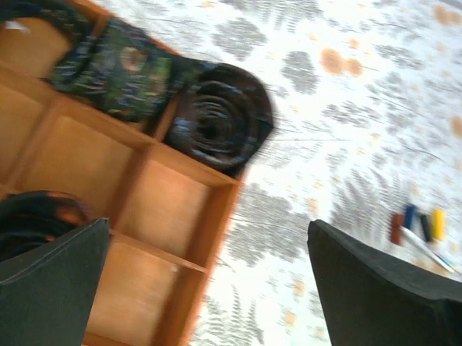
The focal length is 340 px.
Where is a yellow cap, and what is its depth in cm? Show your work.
Pixel: (438, 213)
Opposite edges: (438, 209), (438, 239)
Apparent size = 239 - 209 = 30 px
Physical size ≈ 4.3 cm
Distance = focal length · physical size / apparent size = 340 · 4.3 / 30 = 48.7 cm
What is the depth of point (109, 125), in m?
0.286
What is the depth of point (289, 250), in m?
0.375
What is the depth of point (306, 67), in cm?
43.2
